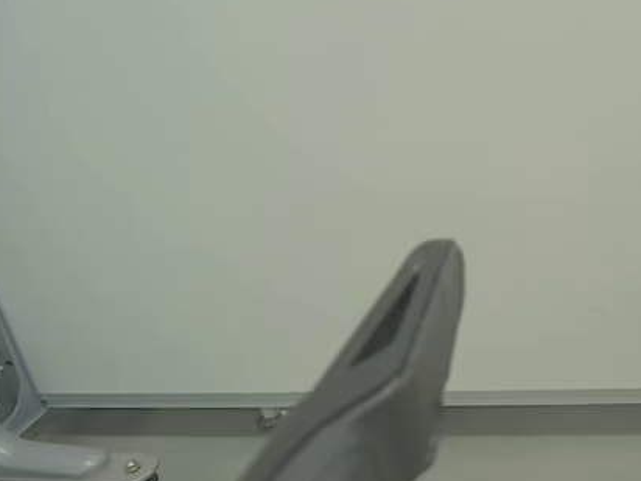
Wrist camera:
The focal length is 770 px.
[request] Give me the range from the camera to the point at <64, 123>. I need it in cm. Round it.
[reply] 90 cm
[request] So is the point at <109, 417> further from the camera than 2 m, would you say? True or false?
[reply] false
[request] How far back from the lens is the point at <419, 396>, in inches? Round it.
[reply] 4 in
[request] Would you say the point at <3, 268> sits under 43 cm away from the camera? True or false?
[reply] false
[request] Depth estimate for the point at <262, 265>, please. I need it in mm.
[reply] 888 mm
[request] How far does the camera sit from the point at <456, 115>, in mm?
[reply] 729 mm
